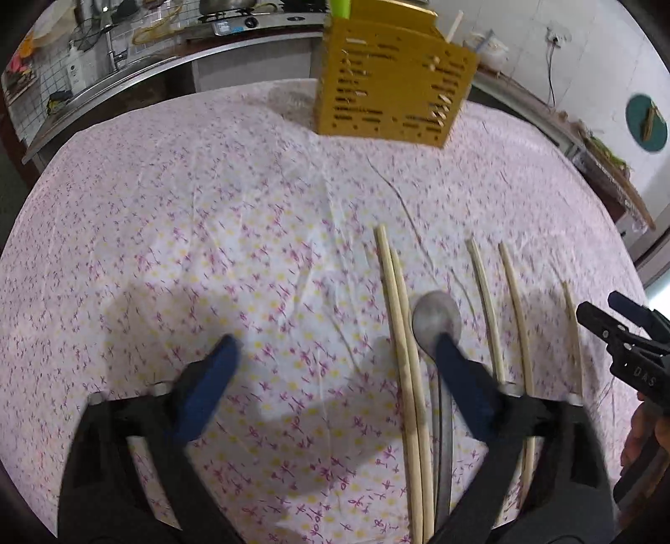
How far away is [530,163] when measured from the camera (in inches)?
12.10

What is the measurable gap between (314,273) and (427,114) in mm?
215

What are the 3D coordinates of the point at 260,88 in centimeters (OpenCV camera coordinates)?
(-10.7, -25.9, 29.9)

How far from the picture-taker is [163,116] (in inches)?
9.94

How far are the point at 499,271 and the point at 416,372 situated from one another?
115 mm

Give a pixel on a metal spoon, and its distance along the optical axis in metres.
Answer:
[436, 322], 0.146 metres

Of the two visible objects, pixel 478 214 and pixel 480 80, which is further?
pixel 480 80

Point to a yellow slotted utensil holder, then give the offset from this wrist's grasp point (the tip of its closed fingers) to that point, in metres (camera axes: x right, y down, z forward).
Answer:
(394, 88), offset (0.058, -0.210, 0.074)

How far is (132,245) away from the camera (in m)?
0.150

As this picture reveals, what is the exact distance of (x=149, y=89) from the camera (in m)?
0.526

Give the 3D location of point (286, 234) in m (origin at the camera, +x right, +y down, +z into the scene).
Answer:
(-0.033, -0.022, 0.173)

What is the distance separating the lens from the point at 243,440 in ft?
0.345

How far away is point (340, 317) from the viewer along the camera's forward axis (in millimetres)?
148

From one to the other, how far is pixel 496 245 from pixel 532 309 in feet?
0.215

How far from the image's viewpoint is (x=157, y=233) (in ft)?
0.519

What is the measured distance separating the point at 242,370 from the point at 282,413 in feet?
0.102

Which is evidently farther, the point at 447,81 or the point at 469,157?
the point at 469,157

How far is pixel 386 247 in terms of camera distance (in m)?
0.176

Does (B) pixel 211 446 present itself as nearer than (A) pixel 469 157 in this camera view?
Yes
